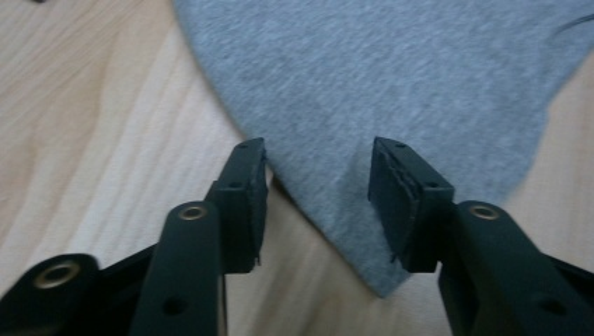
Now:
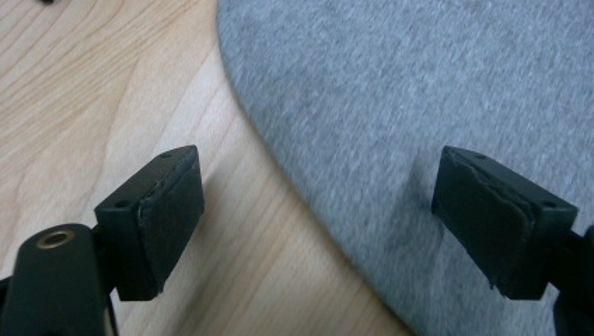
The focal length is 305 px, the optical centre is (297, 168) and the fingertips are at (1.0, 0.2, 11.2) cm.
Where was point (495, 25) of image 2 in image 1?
out of view
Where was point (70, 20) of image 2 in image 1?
[61, 10]
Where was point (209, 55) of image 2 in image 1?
[175, 22]
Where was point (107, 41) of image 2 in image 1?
[92, 21]
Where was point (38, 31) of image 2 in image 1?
[36, 22]
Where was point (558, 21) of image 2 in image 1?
out of view
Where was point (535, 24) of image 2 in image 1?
out of view
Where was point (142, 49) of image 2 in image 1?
[121, 23]
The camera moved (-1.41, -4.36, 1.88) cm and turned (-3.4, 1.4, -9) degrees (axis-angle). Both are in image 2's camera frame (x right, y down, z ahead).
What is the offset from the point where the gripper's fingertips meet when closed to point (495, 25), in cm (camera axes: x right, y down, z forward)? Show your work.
Match in image 1: out of view, so can't triangulate
Depth ≈ 13.2 cm
Right of the camera = (x - centre x) * depth / focal length = (495 - 297) * 13.2 / 305 = 8.6 cm
Down from the camera = (y - centre y) * depth / focal length = (25 - 168) * 13.2 / 305 = -6.2 cm
From the fingertips = (right, down, depth) - fingertips = (8.6, -6.2, 13.2) - (1.0, 0.2, 11.2) = (7.6, -6.4, 2.0) cm
If I closed now, would that point be between the fingertips? no
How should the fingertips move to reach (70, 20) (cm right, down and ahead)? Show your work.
Match in image 1: (61, 10)
Lens distortion: small
Without the rotation = (61, 10) rotated by (3.4, -1.4, 9) degrees = (71, -55)
Disparity in y = -55 - 20 = -75 px
Pixels from centre = -55 - 168 = -223 px
Depth = (focal length * move down - pixels from centre * move ahead) / disparity = (305 * (-4.36) - (-223) * 1.88) / (-75) = (-1329.8 - (-419.24)) / (-75) = -910.56 / (-75) = 12.1 cm
Right of the camera = (x - centre x) * depth / focal length = (70 - 297) * 12.1 / 305 = -9.0 cm
Down from the camera = (y - centre y) * depth / focal length = (20 - 168) * 12.1 / 305 = -5.9 cm
From the fingertips = (right, down, depth) - fingertips = (-9.0, -5.9, 12.1) - (1.0, 0.2, 11.2) = (-10.0, -6.1, 0.9) cm
If I closed now, would that point be between the fingertips? no
